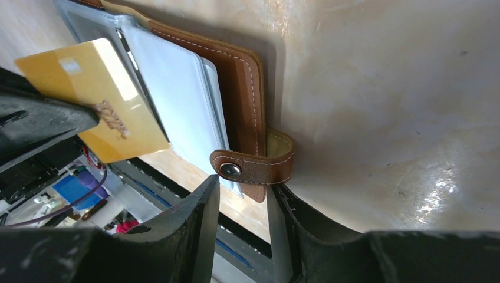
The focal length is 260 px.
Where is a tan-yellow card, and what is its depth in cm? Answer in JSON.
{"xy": [77, 73], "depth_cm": 14.3}
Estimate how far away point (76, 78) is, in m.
0.145
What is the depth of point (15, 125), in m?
0.149
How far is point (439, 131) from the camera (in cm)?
7.3
